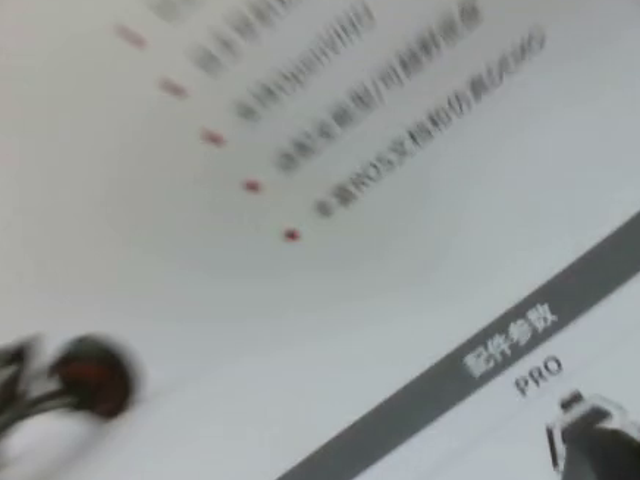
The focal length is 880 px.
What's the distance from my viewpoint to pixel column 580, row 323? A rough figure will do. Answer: 18 centimeters
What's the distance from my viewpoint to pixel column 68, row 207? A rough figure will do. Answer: 17 centimeters
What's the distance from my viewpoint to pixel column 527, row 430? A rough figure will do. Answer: 18 centimeters
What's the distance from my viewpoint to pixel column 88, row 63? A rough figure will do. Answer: 17 centimeters
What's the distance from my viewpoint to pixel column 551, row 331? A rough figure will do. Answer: 18 centimeters
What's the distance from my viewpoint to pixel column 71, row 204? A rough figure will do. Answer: 17 centimeters
